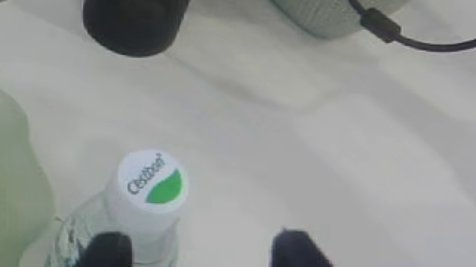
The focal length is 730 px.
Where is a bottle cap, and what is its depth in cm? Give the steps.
Location: (147, 192)
Edges: (115, 217), (181, 167)
Apparent span = √((181 − 115)² + (217 − 167)²) = 83 px
True span ≈ 3.3 cm
Depth = focal length × true span ÷ apparent span = 730 × 3.3 ÷ 83 = 29.0 cm
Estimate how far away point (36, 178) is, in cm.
43.0
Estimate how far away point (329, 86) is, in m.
0.628
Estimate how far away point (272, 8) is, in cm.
67.4
